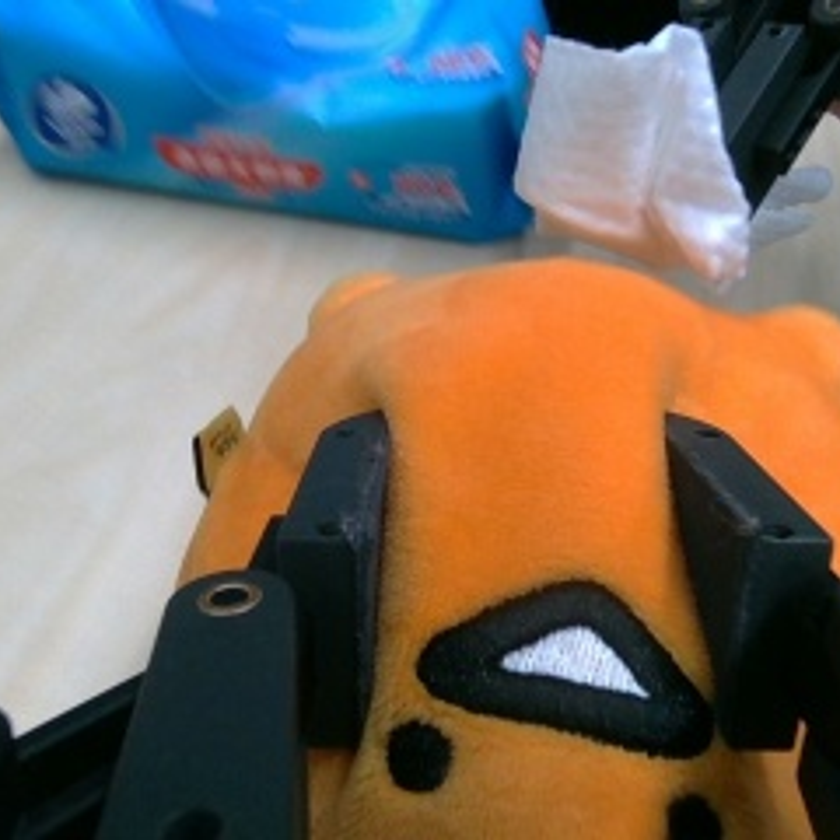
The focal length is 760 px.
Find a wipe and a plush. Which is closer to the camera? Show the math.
Wipe: at (624, 176), depth ~ 13.0 cm
Plush: at (526, 358), depth ~ 10.2 cm
Comparison: 10.2 < 13.0
Closer: plush
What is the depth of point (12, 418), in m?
0.22
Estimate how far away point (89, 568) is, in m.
0.19
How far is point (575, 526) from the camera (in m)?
0.09
